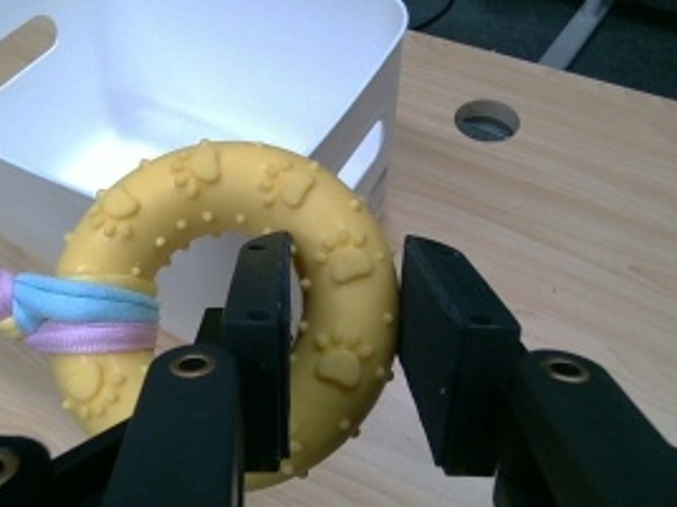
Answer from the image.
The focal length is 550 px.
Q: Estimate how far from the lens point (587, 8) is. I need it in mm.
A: Looks like 1536mm.
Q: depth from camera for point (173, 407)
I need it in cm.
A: 6.2cm, roughly.
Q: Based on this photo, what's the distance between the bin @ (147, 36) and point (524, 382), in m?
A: About 0.410m.
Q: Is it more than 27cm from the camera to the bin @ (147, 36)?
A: yes
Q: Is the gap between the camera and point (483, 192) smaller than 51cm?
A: yes
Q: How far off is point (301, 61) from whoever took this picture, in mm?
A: That's 350mm.
